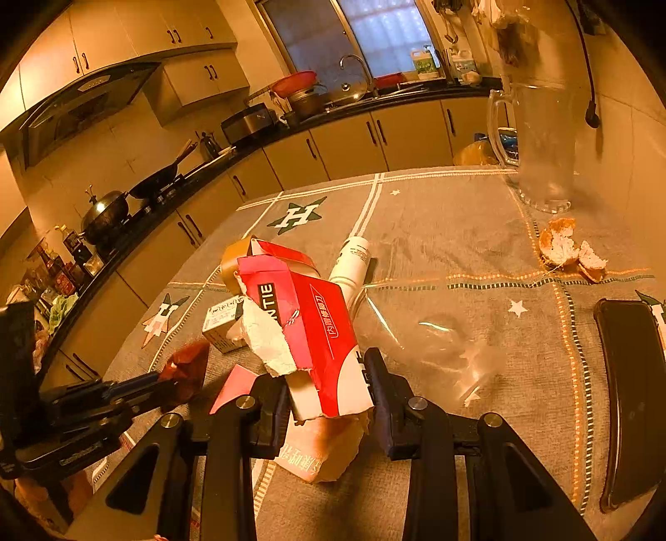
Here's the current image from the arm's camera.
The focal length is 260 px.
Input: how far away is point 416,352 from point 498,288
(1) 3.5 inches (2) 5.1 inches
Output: (1)
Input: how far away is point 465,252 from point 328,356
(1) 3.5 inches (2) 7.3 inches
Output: (2)
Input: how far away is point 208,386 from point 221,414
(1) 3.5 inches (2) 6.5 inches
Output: (2)
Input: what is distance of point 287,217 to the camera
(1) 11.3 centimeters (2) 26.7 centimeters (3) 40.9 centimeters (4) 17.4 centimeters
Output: (3)
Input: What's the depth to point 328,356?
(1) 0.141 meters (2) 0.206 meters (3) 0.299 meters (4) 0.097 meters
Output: (4)
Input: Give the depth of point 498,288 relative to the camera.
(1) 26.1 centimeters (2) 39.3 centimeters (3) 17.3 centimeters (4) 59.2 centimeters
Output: (3)
